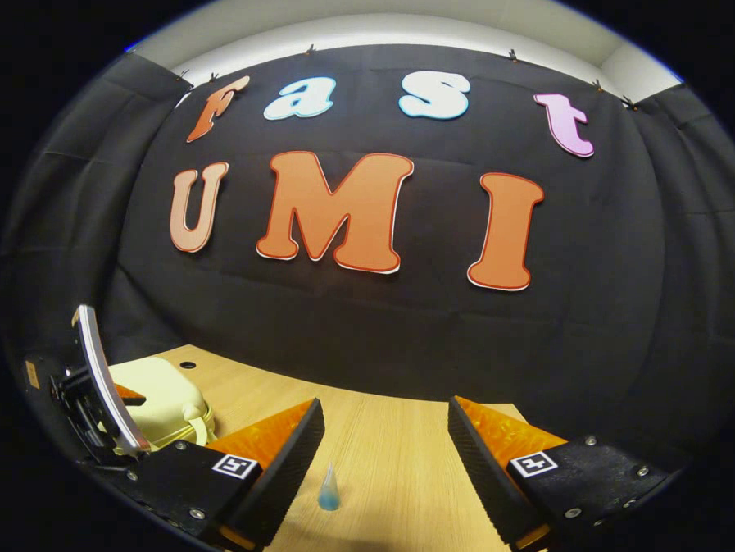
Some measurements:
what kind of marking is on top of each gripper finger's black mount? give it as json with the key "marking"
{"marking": "black and white square tag"}
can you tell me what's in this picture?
a fisheye view of a gripper's two fingers over a wooden table with a small bluish cone and a pale yellow case on it, in front of a black cloth backdrop with big colourful letters.
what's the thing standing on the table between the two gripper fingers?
a small blue cone-shaped tip
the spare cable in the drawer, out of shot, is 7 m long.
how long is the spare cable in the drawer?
the spare cable in the drawer is 7 m long.
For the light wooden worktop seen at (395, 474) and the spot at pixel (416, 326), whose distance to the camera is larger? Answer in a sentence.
Between the light wooden worktop seen at (395, 474) and the spot at pixel (416, 326), the more distant from the lens is the spot at pixel (416, 326).
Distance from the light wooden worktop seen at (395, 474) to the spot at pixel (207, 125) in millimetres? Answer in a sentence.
Taking depth into account, the spot at pixel (207, 125) and the light wooden worktop seen at (395, 474) are 1222 millimetres apart.
